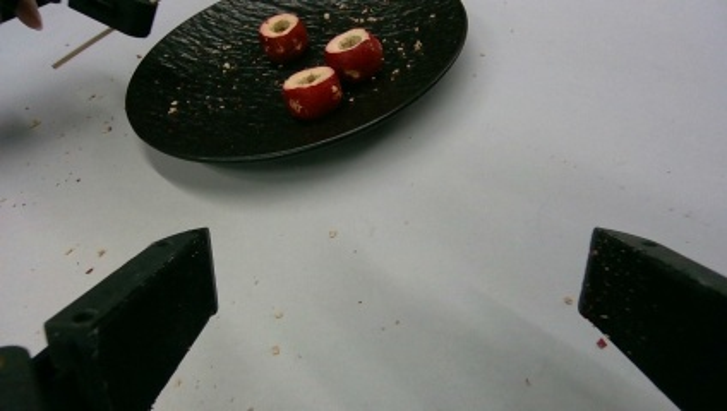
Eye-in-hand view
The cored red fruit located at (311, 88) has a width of 2.8 cm.
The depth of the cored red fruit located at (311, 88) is 17.7 cm.
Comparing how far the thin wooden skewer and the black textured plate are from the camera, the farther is the thin wooden skewer.
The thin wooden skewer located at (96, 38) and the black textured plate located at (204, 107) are 22.6 cm apart.
